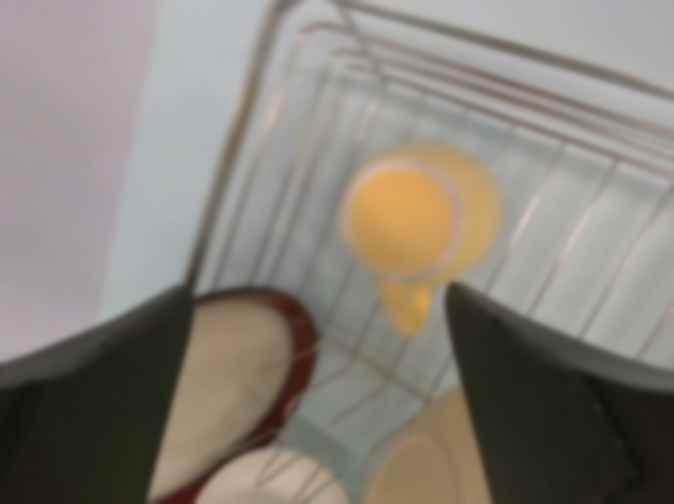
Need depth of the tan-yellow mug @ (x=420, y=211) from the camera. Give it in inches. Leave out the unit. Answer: 7.3
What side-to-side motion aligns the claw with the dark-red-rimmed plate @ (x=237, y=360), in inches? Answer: left: 2.2
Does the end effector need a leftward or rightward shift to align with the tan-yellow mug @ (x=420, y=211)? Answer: right
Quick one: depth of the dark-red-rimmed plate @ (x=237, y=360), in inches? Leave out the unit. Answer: 11.6
